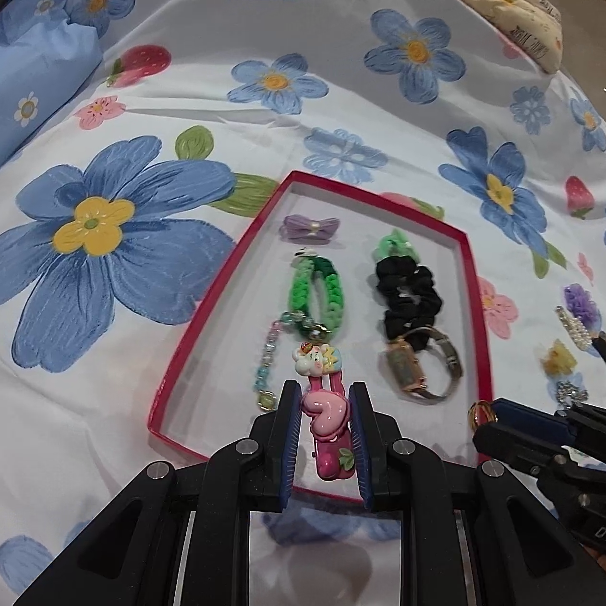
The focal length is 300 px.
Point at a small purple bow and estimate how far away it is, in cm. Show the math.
Pixel: (296, 228)
Endpoints: (281, 226), (335, 231)
Span in pixels = √((335 - 281)² + (231 - 226)²) = 54 px
Actual span ≈ 5.1 cm
Depth = focal length × actual span / span in pixels = 300 × 5.1 / 54 = 28.3 cm
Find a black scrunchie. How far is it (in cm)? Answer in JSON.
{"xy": [397, 272], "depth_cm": 25.4}
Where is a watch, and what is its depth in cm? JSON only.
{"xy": [400, 354], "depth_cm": 20.0}
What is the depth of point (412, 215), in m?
0.31
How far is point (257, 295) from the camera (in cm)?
22.0
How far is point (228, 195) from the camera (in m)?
0.26
